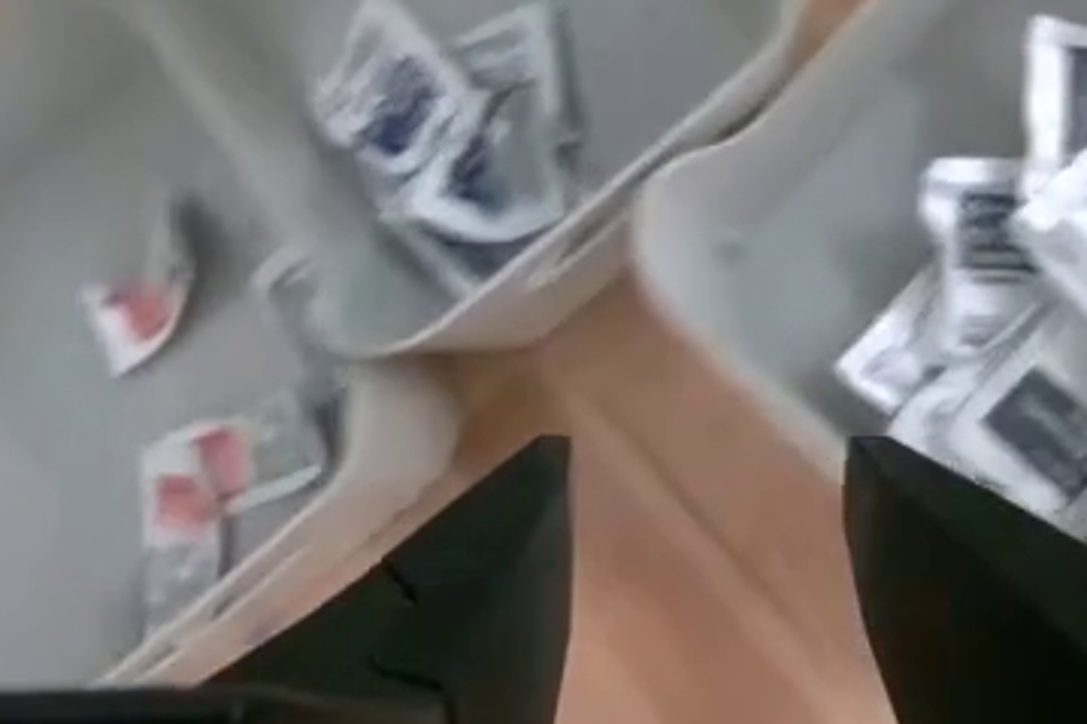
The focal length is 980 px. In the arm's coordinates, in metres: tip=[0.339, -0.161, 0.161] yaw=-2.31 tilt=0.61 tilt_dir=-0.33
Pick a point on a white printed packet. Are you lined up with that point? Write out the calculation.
White printed packet: pixel (137, 307)
Spot straight below the gripper: (832, 484)
Gap right in the picture ≈ -0.219 m
Gap up in the picture ≈ 0.056 m
Picture right, in the arm's axes = (cos(yaw), sin(yaw)) = (cos(-2.31), sin(-2.31)) = (-0.674, -0.739)
Picture up, in the arm's axes = (-sin(yaw), cos(yaw)) = (0.739, -0.674)
Move = gap right · picture right + gap up · picture up = -0.219 · (-0.674, -0.739) + 0.056 · (0.739, -0.674) = (0.189, 0.124) m
Target = tip + move = (0.339, -0.161) + (0.189, 0.124) = (0.528, -0.037) m
Length of the move = √(0.189² + 0.124²) = 0.226 m
Lined up (within 0.02 m)? 0.226 ≥ 0.02, so no
